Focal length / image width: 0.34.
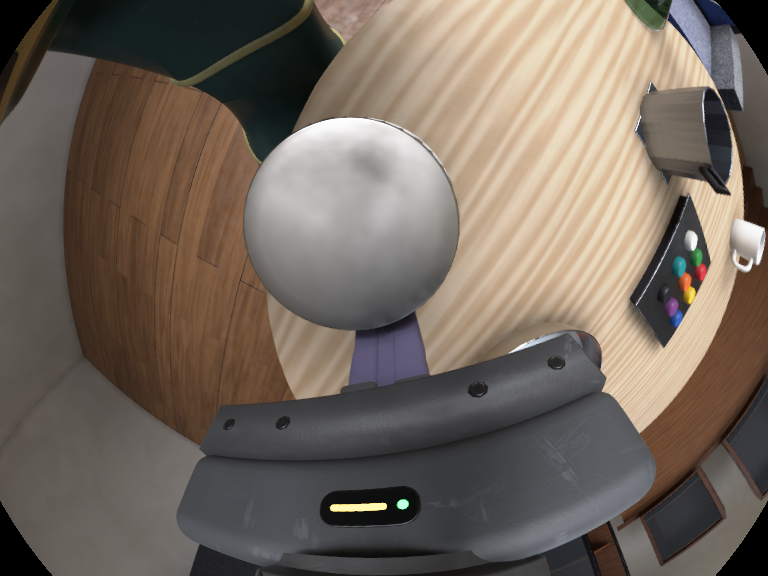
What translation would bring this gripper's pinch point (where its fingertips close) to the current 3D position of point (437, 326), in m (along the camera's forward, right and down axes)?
(0.105, 0.050, 0.030)

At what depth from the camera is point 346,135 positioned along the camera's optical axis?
6.9 cm

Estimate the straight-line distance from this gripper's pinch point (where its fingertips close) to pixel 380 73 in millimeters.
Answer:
182

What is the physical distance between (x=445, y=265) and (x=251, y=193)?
68 mm

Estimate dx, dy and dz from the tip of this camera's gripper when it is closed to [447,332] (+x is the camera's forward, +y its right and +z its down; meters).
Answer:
(0.108, 0.061, 0.037)

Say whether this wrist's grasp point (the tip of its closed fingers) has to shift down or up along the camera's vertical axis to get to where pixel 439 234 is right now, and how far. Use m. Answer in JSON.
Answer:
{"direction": "up", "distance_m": 0.025}

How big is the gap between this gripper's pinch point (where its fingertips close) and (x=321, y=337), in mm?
137

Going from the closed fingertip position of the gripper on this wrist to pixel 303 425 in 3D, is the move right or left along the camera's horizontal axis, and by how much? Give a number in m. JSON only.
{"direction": "left", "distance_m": 0.023}

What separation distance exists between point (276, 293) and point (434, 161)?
0.069 meters

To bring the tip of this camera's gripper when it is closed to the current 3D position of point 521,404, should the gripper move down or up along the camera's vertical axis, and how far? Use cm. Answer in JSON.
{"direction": "down", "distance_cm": 1.7}

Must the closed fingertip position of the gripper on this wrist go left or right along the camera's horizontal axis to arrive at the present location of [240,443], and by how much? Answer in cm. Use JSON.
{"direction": "left", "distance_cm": 4.2}

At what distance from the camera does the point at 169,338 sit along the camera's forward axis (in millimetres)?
1196

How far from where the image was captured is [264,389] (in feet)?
4.303

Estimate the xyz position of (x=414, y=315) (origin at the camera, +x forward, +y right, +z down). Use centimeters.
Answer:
(11.4, 1.3, 1.2)

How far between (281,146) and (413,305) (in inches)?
2.69

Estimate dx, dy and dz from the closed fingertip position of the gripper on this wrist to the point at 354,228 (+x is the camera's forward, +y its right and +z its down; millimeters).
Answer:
(-72, -12, -26)

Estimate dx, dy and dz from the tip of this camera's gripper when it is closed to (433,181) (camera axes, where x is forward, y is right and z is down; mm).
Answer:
(-78, 12, -40)

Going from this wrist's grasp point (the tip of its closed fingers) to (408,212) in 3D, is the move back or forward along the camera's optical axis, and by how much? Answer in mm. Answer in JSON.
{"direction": "back", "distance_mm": 74}

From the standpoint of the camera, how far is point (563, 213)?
0.685 ft

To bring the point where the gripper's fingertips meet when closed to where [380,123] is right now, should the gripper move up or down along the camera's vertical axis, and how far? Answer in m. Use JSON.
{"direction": "up", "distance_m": 0.056}
